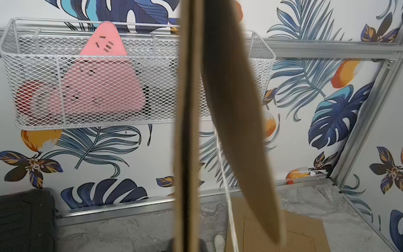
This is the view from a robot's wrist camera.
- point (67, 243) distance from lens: 21.3 inches
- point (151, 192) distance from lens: 26.1 inches
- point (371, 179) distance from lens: 30.5 inches
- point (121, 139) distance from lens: 21.8 inches
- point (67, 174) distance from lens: 22.2 inches
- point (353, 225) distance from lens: 28.1 inches
